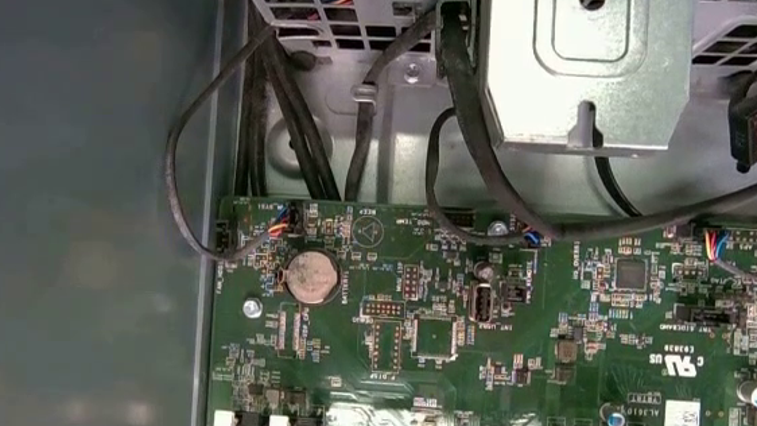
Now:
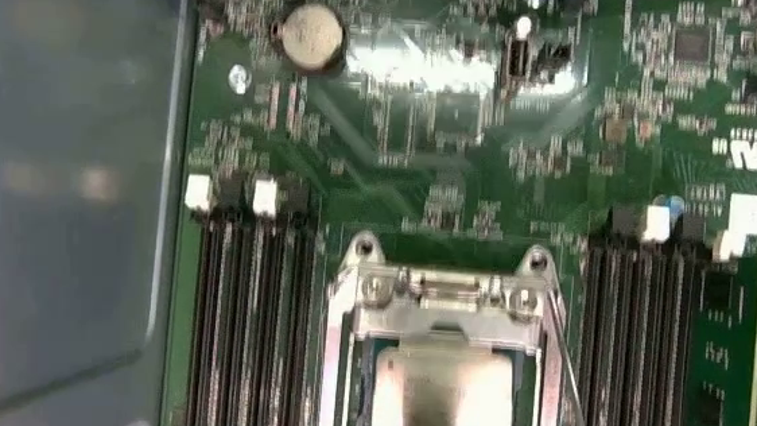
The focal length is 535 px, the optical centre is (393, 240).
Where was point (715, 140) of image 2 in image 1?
[652, 355]
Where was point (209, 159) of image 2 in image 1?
[229, 375]
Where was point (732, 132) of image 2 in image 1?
[665, 348]
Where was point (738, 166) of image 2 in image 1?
[672, 374]
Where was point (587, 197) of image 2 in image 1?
[546, 404]
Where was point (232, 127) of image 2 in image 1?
[247, 349]
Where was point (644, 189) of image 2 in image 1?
[592, 397]
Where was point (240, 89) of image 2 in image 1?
[253, 316]
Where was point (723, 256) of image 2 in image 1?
out of view
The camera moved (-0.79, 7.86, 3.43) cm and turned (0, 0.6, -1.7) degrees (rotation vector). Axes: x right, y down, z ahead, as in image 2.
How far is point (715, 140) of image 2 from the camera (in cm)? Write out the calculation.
In image 1: (652, 355)
Lens distortion: small
With the camera's turn undone = (652, 355) rotated by (0, -0.6, 1.7) degrees = (642, 362)
Parallax in y = 362 - 140 = 222 px
Pixels from centre = 362 - 240 = 122 px
Depth = (focal length × move down - pixels from centre × move ahead) / parallax = (535 × 7.86 - 122 × 3.43) / 222 = (4205.1 - 418.46) / 222 = 3786.64 / 222 = 17.1 cm
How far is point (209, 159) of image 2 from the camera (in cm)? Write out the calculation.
In image 1: (229, 375)
Lens distortion: small
With the camera's turn undone = (229, 375) rotated by (0, -0.6, 1.7) degrees = (219, 370)
Parallax in y = 370 - 159 = 211 px
Pixels from centre = 370 - 240 = 130 px
Depth = (focal length × move down - pixels from centre × move ahead) / parallax = (535 × 7.86 - 130 × 3.43) / 211 = (4205.1 - 445.9) / 211 = 3759.2 / 211 = 17.8 cm
